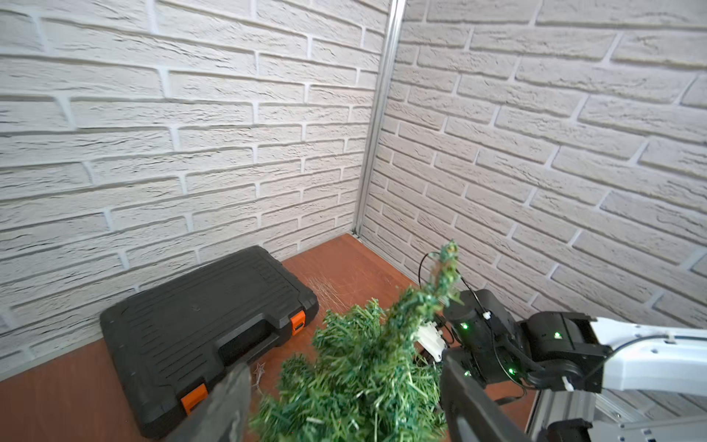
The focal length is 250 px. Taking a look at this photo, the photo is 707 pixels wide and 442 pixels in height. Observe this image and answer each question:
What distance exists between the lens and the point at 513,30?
0.541m

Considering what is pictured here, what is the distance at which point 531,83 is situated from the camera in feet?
1.777

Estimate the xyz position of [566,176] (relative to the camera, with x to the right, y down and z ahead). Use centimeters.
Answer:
(47.6, -10.5, 54.0)

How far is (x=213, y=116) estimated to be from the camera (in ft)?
1.740

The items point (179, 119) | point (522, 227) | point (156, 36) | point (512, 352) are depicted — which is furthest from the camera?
point (522, 227)

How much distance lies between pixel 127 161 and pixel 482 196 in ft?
2.660

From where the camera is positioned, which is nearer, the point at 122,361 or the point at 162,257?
the point at 122,361

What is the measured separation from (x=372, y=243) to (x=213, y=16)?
0.800 m

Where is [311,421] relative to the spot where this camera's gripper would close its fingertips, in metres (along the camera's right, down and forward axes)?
(-0.030, 0.099, 0.109)

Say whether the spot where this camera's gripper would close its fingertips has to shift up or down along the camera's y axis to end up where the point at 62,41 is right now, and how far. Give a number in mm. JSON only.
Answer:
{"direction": "up", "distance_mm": 303}

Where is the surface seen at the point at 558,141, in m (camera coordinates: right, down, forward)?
(0.454, -0.175, 0.535)

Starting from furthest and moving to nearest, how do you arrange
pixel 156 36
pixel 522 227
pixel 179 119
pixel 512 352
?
1. pixel 522 227
2. pixel 179 119
3. pixel 156 36
4. pixel 512 352

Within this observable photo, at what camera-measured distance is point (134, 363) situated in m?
0.427

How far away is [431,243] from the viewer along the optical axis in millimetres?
832

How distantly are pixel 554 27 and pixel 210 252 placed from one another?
908 millimetres

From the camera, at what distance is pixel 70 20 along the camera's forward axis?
35.4 cm

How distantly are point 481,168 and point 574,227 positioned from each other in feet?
0.780

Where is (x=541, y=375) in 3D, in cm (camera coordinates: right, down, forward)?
(25.3, 18.0, 32.3)

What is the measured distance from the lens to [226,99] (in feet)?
1.747

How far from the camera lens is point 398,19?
0.709 m

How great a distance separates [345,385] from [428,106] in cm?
72.6

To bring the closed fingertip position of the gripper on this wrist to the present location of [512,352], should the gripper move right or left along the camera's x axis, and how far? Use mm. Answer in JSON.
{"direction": "right", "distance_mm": 221}

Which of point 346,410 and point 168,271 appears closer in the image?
point 346,410

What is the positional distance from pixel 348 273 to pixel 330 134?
415 mm

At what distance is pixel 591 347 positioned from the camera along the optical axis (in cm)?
30.4

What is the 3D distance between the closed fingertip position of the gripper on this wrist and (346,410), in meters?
0.150

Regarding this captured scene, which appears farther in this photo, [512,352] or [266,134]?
[266,134]
